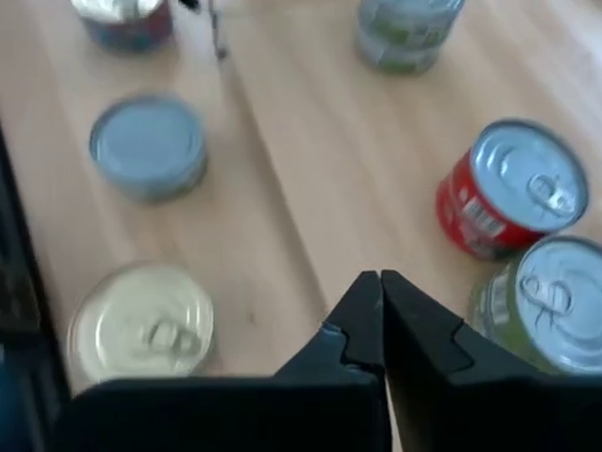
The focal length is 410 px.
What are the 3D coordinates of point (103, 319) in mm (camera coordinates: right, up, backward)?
(-125, -60, -271)

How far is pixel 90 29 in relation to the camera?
0.391 meters

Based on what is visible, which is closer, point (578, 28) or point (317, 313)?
point (317, 313)

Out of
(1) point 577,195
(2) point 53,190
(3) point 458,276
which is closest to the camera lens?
(1) point 577,195

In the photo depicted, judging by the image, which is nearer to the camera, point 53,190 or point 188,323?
point 188,323

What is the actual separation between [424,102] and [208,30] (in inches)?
9.27

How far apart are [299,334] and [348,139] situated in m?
0.164

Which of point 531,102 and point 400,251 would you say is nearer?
point 400,251

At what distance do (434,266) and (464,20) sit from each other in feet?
1.101

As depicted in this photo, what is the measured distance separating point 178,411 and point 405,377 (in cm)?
5.6

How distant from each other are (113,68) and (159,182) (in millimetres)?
155

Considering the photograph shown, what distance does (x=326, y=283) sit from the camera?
292 mm

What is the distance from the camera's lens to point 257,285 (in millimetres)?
330

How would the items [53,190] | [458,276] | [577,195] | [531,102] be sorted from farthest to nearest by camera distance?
[531,102] → [53,190] → [458,276] → [577,195]

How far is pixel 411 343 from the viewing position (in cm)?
7.4

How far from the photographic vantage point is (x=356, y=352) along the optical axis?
66 mm

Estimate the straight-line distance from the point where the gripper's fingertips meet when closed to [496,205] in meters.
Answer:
0.182

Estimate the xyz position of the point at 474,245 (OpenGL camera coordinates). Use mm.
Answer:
(129, -14, -294)

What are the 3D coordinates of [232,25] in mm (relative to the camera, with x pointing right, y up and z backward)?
(-62, 183, -380)

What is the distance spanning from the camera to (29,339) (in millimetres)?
280

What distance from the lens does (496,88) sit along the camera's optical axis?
431mm

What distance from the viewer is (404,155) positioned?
1.124 ft

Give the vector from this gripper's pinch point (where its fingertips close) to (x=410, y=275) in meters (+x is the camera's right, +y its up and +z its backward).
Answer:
(0.062, -0.018, -0.188)

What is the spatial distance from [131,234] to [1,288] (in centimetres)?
9.2

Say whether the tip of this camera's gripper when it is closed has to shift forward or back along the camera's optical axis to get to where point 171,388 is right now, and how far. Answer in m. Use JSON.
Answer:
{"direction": "back", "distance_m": 0.071}

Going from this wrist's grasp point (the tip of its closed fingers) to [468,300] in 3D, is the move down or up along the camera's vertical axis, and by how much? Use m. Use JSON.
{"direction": "down", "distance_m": 0.036}

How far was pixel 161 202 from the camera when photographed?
35.1cm
